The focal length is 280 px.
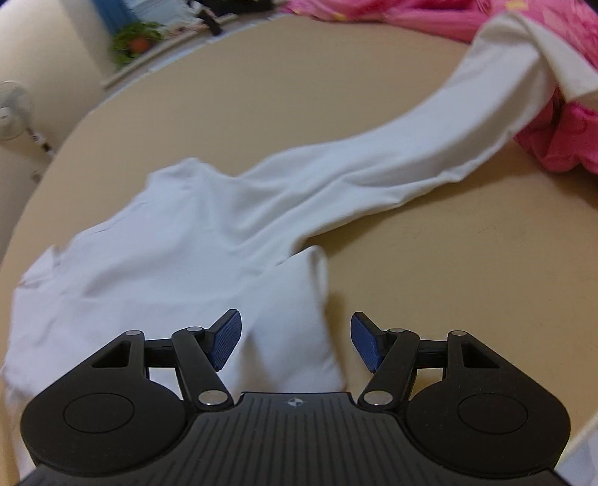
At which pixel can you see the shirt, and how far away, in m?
(186, 254), 0.225 m

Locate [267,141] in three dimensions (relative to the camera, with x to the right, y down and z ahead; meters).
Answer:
(-0.037, -0.119, 0.311)

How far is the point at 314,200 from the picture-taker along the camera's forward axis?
213 mm

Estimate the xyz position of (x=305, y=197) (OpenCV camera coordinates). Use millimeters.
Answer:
(5, -36, 221)

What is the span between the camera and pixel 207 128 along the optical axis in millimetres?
377

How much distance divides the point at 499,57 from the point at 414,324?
236 mm

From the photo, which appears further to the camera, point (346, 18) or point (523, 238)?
point (346, 18)

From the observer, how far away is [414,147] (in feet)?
0.70

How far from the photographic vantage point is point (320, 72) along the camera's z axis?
1.350 feet

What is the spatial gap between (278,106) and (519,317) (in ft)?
1.21

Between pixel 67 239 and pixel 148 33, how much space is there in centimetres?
209.8

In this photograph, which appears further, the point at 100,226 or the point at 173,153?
the point at 173,153

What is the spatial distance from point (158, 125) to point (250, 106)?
21.0 centimetres

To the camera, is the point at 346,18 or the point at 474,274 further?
the point at 346,18

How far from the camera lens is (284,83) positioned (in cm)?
41.1

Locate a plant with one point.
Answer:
[135,34]

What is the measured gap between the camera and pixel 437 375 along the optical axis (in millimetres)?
125

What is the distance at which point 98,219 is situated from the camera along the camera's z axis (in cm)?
32.3

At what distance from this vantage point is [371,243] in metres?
0.20
